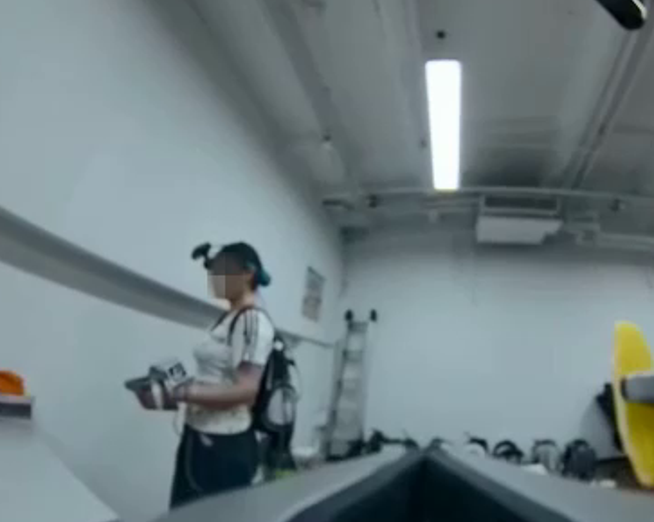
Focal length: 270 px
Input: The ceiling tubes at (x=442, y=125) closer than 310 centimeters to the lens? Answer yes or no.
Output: Yes.
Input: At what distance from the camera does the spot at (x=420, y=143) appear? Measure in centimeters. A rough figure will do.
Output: 240 centimeters.
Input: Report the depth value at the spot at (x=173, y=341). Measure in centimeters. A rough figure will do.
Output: 162 centimeters.
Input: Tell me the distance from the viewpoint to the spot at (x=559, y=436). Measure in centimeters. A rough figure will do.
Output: 181 centimeters.
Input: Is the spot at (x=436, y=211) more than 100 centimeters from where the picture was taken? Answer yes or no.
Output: Yes.
